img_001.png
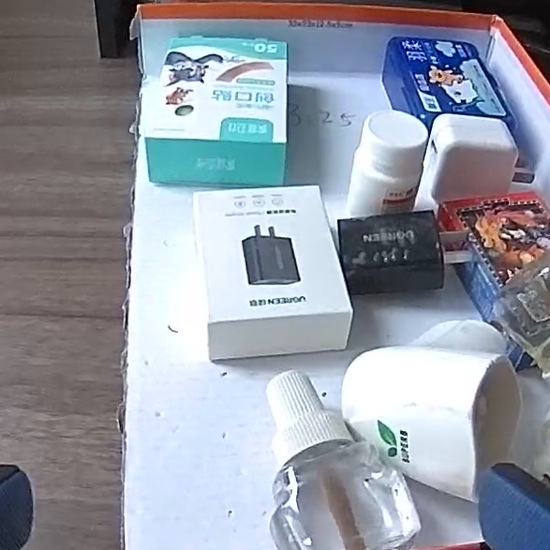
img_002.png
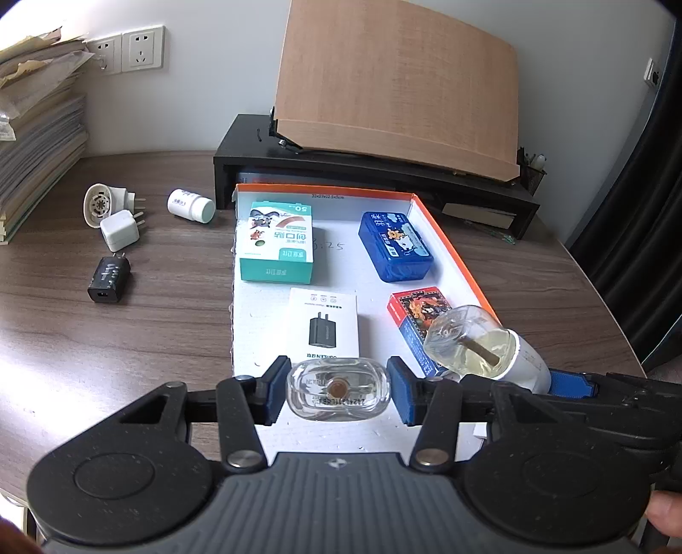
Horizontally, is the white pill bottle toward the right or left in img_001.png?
right
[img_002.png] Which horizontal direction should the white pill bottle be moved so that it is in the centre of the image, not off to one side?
right
